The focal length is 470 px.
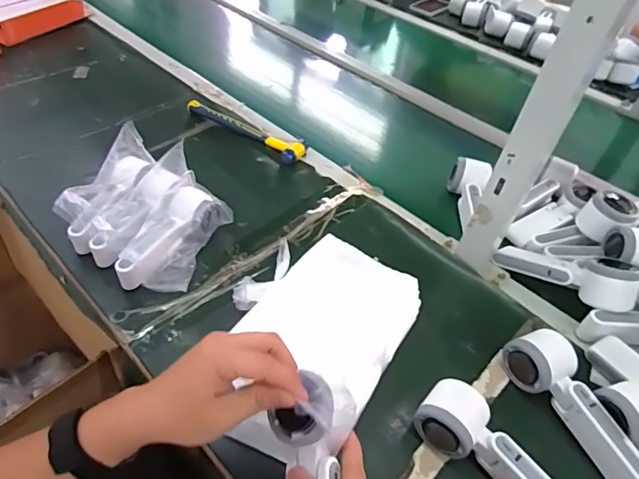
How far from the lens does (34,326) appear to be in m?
0.974

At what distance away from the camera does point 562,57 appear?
18.40 inches

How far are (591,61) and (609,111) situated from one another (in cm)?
71.5

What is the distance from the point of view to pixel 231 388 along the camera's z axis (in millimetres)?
343

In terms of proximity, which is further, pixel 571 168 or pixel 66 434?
pixel 571 168

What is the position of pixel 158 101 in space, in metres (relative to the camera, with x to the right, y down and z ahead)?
(-0.303, -0.260, 0.871)

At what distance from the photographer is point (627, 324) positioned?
0.577 m

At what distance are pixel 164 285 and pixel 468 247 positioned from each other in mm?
407

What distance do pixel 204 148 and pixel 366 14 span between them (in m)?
0.876

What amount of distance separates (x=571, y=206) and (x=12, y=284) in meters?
1.023

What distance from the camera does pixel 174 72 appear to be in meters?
0.958

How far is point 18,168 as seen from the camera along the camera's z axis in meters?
0.723

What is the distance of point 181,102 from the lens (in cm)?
87.0

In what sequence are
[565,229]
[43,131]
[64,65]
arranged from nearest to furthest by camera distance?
[565,229]
[43,131]
[64,65]

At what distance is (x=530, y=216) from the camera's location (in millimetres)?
727

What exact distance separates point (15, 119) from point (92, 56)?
284mm

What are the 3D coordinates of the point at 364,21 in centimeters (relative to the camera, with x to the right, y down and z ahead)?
(13.6, -66.4, 144.5)

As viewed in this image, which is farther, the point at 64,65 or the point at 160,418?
the point at 64,65

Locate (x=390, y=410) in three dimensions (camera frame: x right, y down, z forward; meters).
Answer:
(0.075, 0.184, 0.513)

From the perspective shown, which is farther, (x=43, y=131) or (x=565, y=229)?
(x=43, y=131)

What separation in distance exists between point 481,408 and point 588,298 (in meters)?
0.222

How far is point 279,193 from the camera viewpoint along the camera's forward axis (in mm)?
730

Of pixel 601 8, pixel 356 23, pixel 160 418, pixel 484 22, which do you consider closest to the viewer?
pixel 160 418
